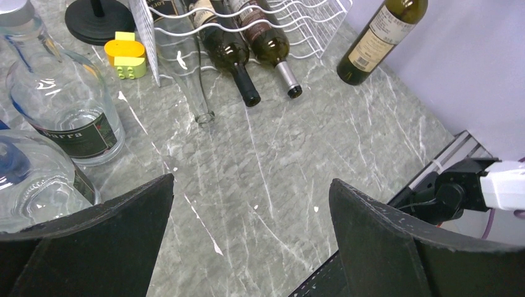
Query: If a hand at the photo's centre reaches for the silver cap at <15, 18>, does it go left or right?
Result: left
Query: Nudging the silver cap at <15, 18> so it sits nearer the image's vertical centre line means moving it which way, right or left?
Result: right
